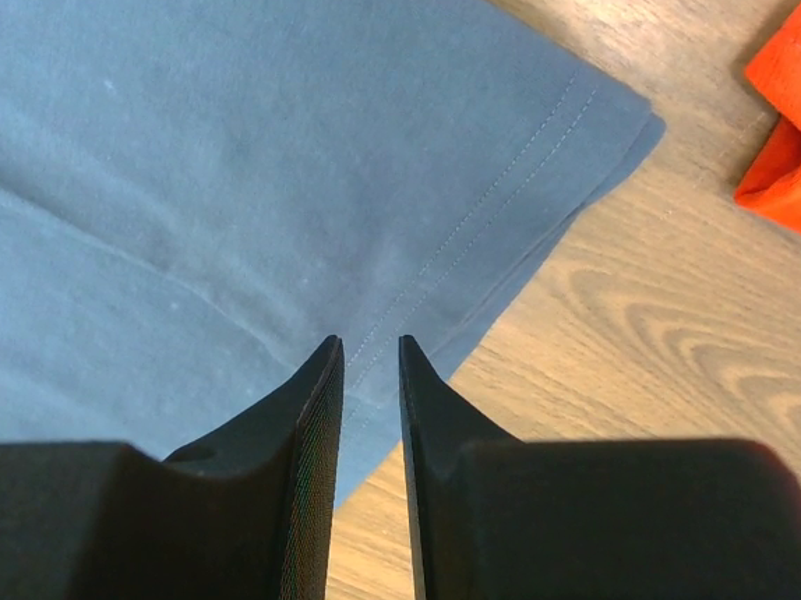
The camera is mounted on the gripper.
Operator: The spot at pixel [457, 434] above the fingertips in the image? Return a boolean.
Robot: false
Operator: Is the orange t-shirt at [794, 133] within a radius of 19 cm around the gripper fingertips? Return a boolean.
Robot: true
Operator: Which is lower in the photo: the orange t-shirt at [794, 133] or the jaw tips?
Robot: the jaw tips
